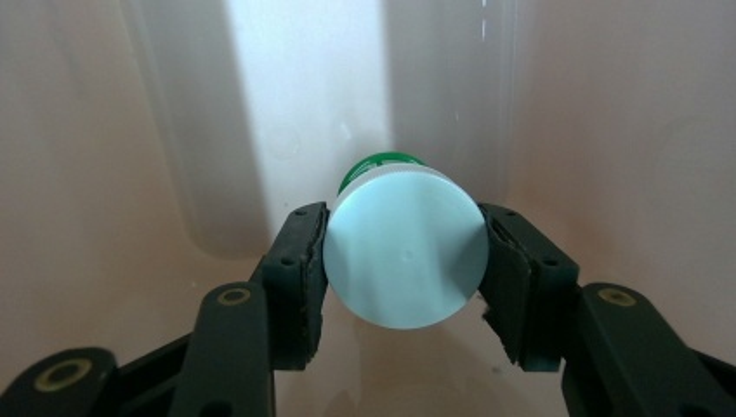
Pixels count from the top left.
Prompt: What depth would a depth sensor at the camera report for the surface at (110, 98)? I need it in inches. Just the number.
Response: 5.6

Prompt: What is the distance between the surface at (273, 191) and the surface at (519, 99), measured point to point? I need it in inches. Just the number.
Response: 4.3

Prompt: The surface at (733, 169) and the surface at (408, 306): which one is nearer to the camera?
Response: surface at (408, 306)

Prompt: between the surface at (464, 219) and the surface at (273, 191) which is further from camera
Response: surface at (273, 191)

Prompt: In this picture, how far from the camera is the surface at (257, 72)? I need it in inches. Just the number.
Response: 5.6

